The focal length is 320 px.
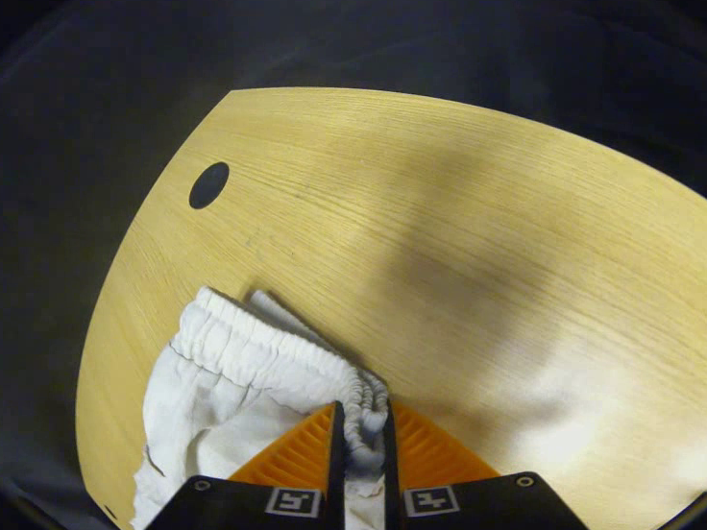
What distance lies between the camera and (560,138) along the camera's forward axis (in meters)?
0.151

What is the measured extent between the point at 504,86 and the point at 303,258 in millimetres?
552

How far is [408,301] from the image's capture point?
0.157 m

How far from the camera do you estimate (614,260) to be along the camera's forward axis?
0.386 ft

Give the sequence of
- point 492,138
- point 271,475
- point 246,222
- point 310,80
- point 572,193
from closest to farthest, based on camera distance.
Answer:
point 271,475, point 572,193, point 492,138, point 246,222, point 310,80

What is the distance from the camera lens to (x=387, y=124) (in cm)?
21.0

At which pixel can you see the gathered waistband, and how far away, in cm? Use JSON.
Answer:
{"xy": [261, 355], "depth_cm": 15.3}

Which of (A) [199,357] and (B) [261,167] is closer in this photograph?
(A) [199,357]

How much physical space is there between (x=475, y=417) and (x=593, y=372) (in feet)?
0.212

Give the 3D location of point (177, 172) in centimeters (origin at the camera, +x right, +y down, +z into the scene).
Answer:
(-21.8, -13.2, 31.9)

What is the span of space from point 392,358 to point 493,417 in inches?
2.45

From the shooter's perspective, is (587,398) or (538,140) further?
(538,140)

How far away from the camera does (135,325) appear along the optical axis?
25.0 cm

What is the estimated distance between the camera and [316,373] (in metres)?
0.145

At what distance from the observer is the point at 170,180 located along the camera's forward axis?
31.8 cm

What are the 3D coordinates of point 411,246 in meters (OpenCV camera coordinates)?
(0.032, -0.012, 0.167)

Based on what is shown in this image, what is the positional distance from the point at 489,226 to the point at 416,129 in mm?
101

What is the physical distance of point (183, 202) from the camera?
28.3cm
